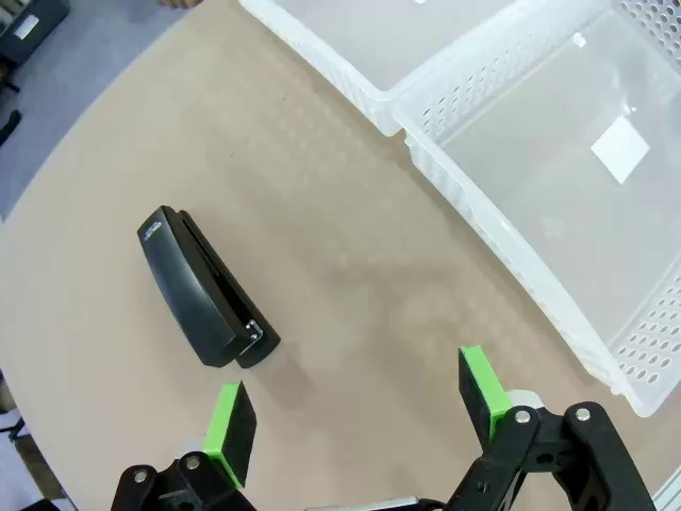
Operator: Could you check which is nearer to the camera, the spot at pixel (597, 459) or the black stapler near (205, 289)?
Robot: the spot at pixel (597, 459)
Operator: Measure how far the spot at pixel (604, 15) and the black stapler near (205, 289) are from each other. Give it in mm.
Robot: 397 millimeters
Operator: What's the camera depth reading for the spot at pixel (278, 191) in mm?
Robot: 261 millimeters
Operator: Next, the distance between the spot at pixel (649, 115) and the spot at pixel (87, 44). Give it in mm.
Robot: 2072 millimeters
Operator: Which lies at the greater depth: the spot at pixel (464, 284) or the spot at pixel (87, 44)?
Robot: the spot at pixel (87, 44)
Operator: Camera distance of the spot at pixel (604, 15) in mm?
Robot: 236 millimeters
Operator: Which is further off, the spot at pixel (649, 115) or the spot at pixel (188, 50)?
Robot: the spot at pixel (188, 50)
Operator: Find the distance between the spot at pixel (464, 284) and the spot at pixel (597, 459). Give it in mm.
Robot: 172 millimeters
